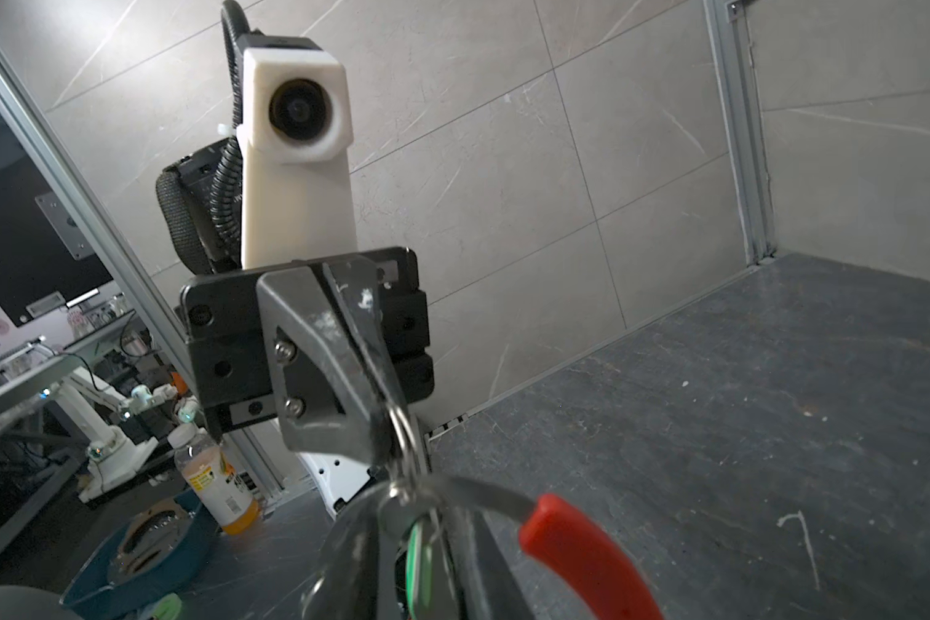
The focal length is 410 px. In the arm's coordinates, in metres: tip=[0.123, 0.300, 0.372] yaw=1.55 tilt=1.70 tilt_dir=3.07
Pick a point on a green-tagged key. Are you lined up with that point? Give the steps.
Green-tagged key: at (421, 559)
Where the gripper would land, going straight down: below the image
Offset right in the image ≈ 0.006 m
Offset up in the image ≈ -0.019 m (as if seen from straight overhead; perspective puts the point's pixel above the landing spot)
Image right, in the arm's axes = (cos(yaw), sin(yaw)) = (cos(1.55), sin(1.55)) = (0.021, 1.000)
Image up, in the arm's axes = (-sin(yaw), cos(yaw)) = (-1.000, 0.021)
Move = offset right × image right + offset up × image up = 0.006 × (0.021, 1.000) + (-0.019) × (-1.000, 0.021) = (0.019, 0.006) m
Goal = tip + move = (0.123, 0.300) + (0.019, 0.006) = (0.142, 0.306) m
Length of the move = √(0.019² + 0.006²) = 0.01992 m
Lined up (within 0.02 m)? 0.01992 < 0.02, so yes
